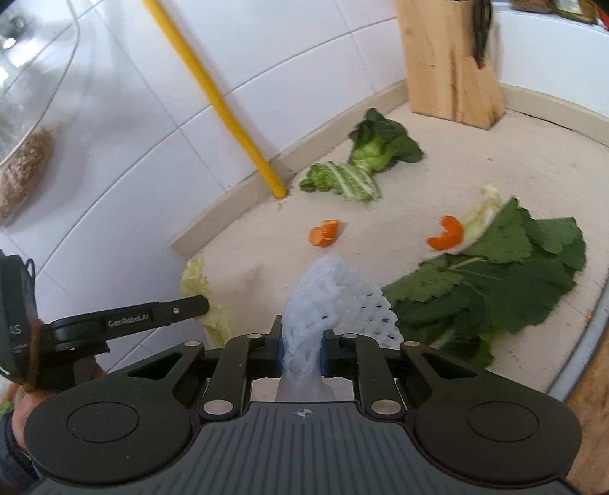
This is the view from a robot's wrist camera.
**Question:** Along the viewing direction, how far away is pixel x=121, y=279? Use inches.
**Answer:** 15.8 in

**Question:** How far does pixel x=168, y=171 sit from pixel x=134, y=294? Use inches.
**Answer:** 8.7 in

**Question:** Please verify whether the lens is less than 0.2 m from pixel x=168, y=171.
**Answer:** no

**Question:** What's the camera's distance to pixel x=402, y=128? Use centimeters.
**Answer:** 31.7 cm

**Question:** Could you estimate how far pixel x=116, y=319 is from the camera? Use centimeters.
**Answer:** 17.3 cm

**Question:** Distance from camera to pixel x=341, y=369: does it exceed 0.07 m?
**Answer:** yes

